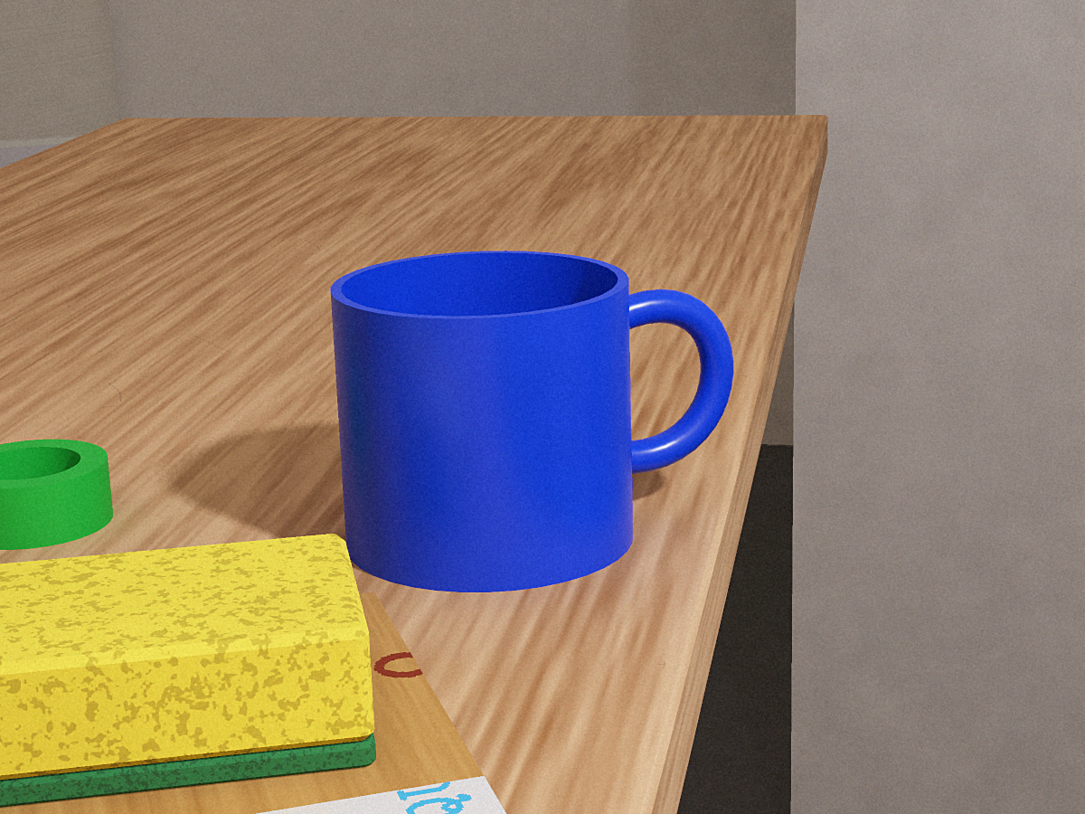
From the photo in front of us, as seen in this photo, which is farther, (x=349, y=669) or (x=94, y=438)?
(x=94, y=438)

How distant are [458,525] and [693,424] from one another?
9.1 cm

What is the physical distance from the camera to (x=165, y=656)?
0.423 m

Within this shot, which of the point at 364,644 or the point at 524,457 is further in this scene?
the point at 524,457

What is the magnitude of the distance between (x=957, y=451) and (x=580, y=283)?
1.563 metres

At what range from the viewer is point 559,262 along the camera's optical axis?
1.930ft

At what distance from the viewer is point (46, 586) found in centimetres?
46.0

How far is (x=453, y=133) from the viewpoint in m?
1.330

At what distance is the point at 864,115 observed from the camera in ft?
6.567

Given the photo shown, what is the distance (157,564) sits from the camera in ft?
1.545

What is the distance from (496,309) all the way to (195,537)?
113 millimetres

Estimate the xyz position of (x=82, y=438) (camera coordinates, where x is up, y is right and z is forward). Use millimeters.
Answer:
(-11, -160, 688)

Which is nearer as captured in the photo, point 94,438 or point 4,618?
point 4,618

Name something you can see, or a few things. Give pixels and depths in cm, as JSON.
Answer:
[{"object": "mug", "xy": [502, 414], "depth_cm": 52.5}]

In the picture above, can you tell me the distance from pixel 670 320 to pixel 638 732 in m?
0.160

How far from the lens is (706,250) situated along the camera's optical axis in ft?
3.118

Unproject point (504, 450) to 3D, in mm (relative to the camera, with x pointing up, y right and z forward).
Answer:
(-12, -10, 528)

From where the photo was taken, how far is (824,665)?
2.181 m
